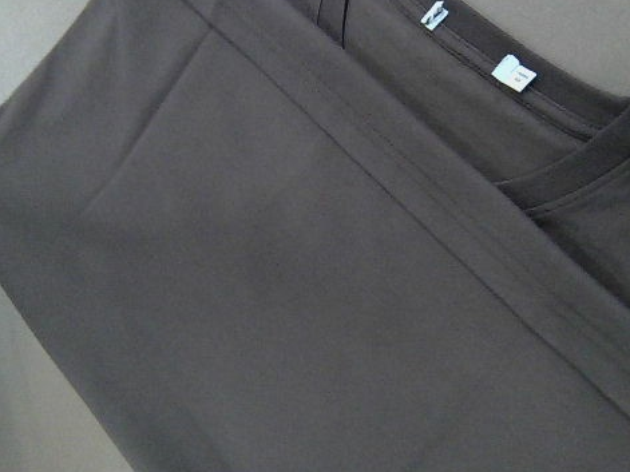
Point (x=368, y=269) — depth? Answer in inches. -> 13.3 inches.
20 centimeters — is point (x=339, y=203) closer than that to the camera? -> No.
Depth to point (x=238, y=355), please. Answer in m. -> 0.376 meters.
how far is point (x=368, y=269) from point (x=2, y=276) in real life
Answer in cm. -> 27.2 centimeters.
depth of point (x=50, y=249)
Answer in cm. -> 43.1 centimeters.
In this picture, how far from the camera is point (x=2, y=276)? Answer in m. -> 0.447 meters.
